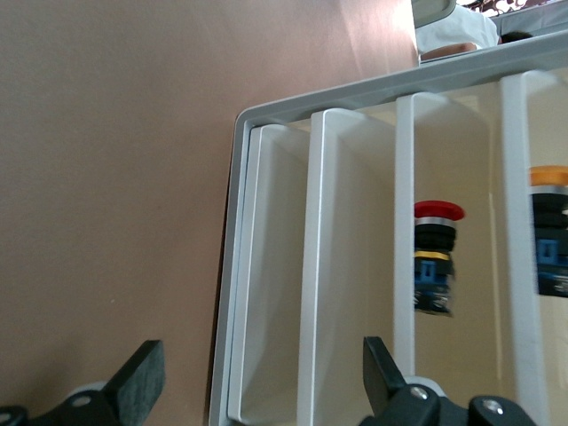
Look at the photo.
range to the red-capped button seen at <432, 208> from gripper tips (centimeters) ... 15
